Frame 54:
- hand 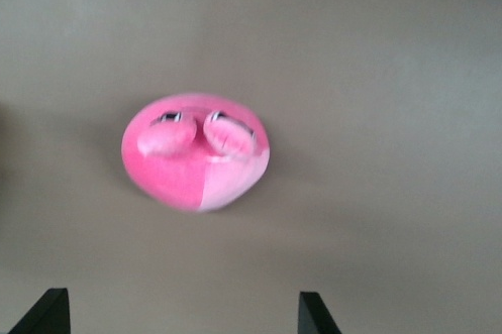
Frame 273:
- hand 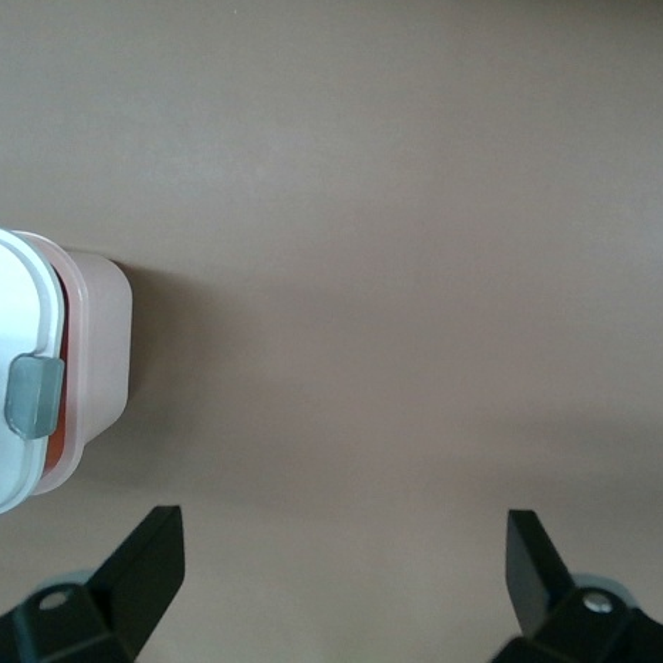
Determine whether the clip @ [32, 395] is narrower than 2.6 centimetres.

No

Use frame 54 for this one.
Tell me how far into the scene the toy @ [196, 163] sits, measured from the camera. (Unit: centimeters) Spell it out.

Forty-two centimetres

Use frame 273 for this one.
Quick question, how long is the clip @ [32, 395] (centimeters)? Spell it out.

Seven centimetres

